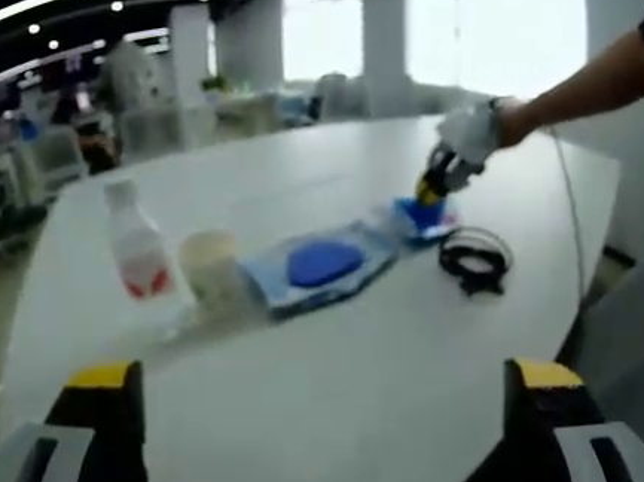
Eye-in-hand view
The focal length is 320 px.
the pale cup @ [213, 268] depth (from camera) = 298 mm.
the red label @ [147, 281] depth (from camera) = 264 mm.
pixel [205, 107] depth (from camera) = 2949 mm.
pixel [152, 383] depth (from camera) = 251 mm.
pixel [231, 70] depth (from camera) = 5379 mm.
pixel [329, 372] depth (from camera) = 276 mm.
